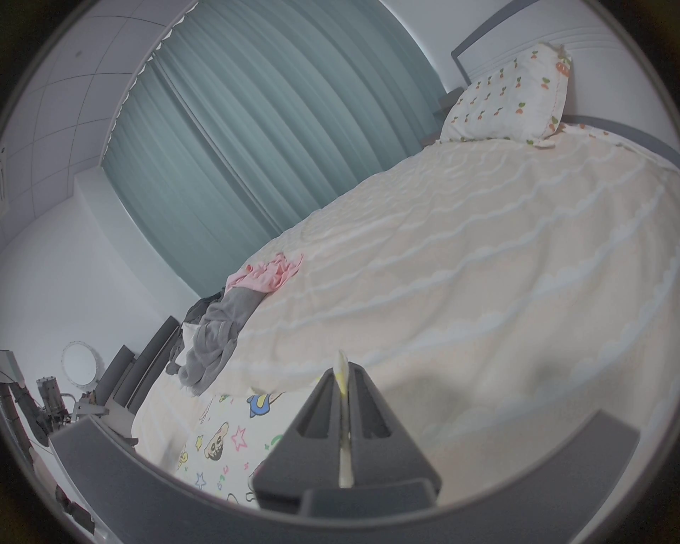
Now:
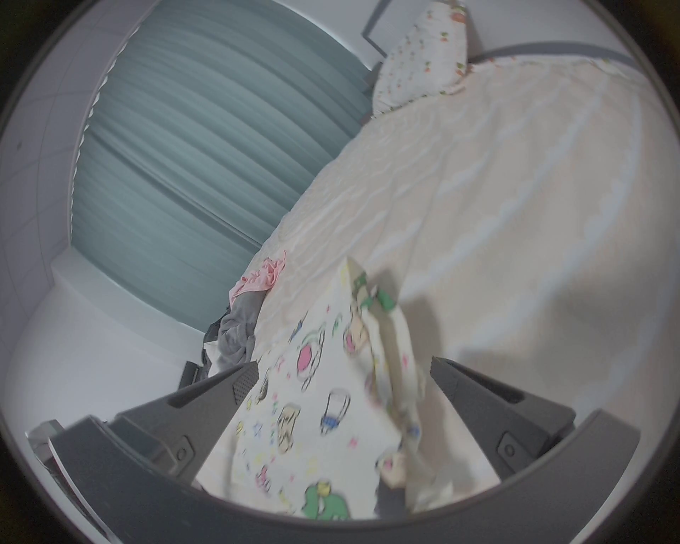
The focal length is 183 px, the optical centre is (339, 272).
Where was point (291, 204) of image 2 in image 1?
[325, 202]
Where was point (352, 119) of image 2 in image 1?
[414, 137]
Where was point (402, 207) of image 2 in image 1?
[479, 279]
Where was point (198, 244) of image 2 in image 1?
[220, 209]
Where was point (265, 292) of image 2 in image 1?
[265, 294]
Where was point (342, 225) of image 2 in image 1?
[381, 260]
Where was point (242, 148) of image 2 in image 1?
[294, 129]
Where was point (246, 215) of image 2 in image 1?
[276, 197]
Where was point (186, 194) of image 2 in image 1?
[224, 156]
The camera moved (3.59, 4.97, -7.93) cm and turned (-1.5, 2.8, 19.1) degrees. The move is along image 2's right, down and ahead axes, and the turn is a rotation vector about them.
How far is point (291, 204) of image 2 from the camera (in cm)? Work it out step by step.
In image 1: (325, 202)
Lens distortion: small
With the camera's turn undone = (325, 202) rotated by (1.5, -2.8, -19.1) degrees = (293, 206)
Parallax in x = 293 - 291 = 2 px, too small to triangulate
Depth ≈ 144.0 cm
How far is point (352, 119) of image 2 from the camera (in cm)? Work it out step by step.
In image 1: (414, 137)
Lens distortion: too large to triangulate
Depth ≈ 117.4 cm
